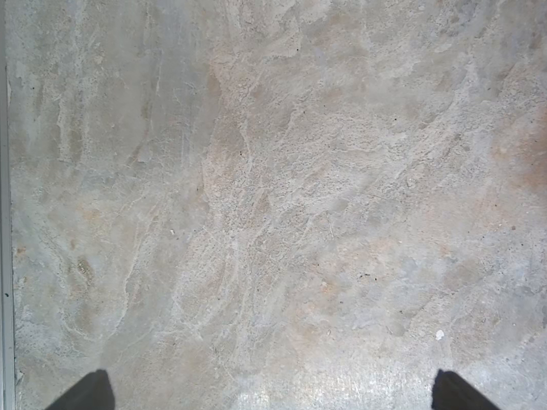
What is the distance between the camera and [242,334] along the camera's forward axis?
33.6 cm

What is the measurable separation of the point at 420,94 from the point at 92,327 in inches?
15.42

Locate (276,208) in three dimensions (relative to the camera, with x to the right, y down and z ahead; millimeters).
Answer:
(3, 3, 335)

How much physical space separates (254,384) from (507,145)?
319 mm

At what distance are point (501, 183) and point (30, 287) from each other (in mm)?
479

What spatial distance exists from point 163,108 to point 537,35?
14.69 inches

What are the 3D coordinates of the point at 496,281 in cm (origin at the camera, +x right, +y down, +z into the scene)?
(20.5, 6.5, 31.7)

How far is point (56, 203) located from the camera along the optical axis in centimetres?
36.2

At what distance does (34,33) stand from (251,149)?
0.880 feet

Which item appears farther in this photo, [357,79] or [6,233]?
[6,233]

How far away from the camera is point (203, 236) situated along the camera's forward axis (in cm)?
34.1

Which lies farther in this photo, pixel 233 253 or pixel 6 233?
pixel 6 233

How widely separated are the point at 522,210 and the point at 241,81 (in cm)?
29.1

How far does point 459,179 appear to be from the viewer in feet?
1.053

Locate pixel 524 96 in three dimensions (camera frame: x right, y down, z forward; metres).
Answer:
(0.240, -0.097, 0.319)

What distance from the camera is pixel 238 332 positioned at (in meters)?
0.337

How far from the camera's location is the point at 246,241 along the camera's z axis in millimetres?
336

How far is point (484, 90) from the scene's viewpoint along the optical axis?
12.65 inches

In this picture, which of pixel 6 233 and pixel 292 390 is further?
pixel 6 233

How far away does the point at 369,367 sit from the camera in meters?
0.326

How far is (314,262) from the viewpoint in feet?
1.082
